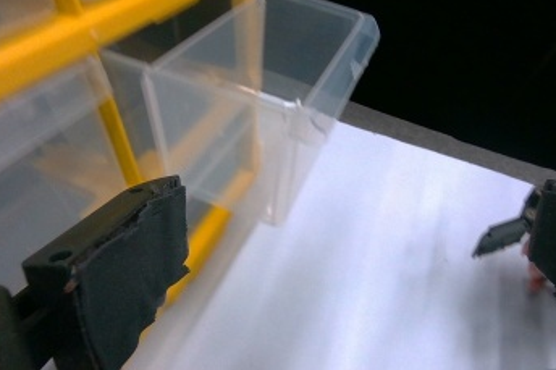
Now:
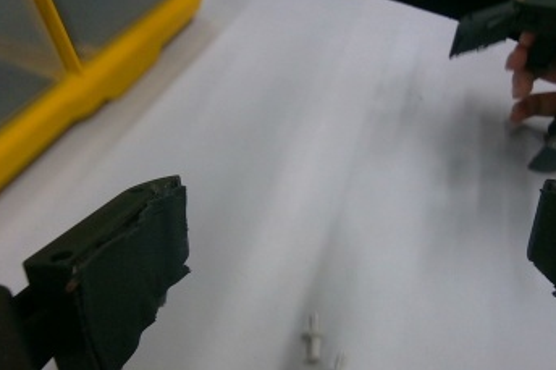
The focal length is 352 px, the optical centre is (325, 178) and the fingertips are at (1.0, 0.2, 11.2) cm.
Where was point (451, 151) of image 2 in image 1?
[474, 314]
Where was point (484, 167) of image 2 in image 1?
[504, 334]
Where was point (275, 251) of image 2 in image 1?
out of view
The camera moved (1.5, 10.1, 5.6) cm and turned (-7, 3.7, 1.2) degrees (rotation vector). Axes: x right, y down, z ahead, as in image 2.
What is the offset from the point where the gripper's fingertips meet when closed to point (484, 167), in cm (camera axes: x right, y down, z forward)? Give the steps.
Same point in image 1: (504, 334)
Lens distortion: small
Corrected for the turn = (504, 334) rotated by (7, -3.7, -1.2) degrees = (472, 278)
Parallax in y = 278 - 167 = 111 px
Pixels from centre = 278 - 178 = 100 px
Depth = (focal length * move down - pixels from centre * move ahead) / parallax = (352 * 10.1 - 100 * 5.6) / 111 = (3555.2 - 560) / 111 = 2995.2 / 111 = 27.0 cm
Right of the camera = (x - centre x) * depth / focal length = (484 - 325) * 27.0 / 352 = 12.2 cm
Down from the camera = (y - centre y) * depth / focal length = (167 - 178) * 27.0 / 352 = -0.8 cm
From the fingertips = (right, down, depth) - fingertips = (12.2, -0.8, 27.0) - (1.0, 0.2, 11.2) = (11.2, -1.0, 15.8) cm
Between the fingers? no
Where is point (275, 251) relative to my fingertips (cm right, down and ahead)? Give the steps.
Same point in image 1: out of view, so can't triangulate
Estimated depth: about 19.5 cm
Right of the camera = (x - centre x) * depth / focal length = (275 - 325) * 19.5 / 352 = -2.8 cm
Down from the camera = (y - centre y) * depth / focal length = (251 - 178) * 19.5 / 352 = 4.0 cm
From the fingertips = (right, down, depth) - fingertips = (-2.8, 4.0, 19.5) - (1.0, 0.2, 11.2) = (-3.8, 3.8, 8.3) cm
Between the fingers? no
